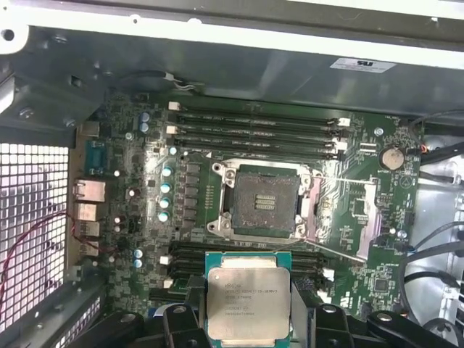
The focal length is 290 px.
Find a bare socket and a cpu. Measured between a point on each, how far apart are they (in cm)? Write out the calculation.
Bare socket: at (264, 199), depth ≈ 26.9 cm
Cpu: at (249, 296), depth ≈ 14.5 cm
Offset in the image plane ≈ 4.5 cm
Depth offset = 26.9 − 14.5 = 12.4 cm
Straight-line distance = √(offset in the image plane² + depth offset²) = √(4.5² + 12.4²) = 13.2 cm
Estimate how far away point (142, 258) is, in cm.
27.2
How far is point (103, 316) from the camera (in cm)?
26.1
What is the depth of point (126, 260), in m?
0.27
